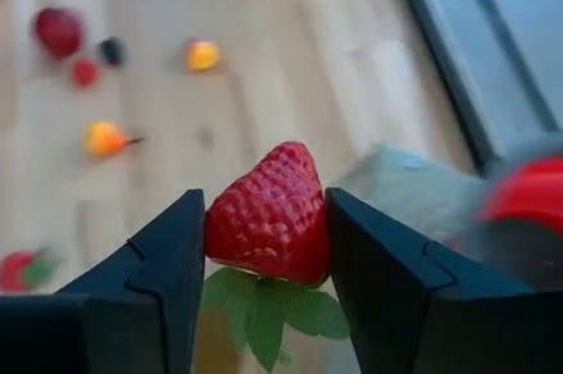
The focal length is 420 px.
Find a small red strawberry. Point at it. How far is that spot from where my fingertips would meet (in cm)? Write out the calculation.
Where the fingertips would meet: at (274, 212), depth ≈ 10.9 cm
Small red strawberry: at (266, 218), depth ≈ 9.7 cm
Forward = object depth - fingertip depth = 9.7 - 10.9 = -1.2 cm
Right of the fingertips ≈ -0.3 cm
Down from the fingertips ≈ -0.1 cm
Distance = sqrt(forward^2 + right^2 + down^2) = sqrt((-1.2)^2 + (-0.3)^2 + (-0.1)^2) = 1.2 cm
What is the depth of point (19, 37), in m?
0.415
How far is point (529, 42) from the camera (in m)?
1.676
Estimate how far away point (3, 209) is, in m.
0.354
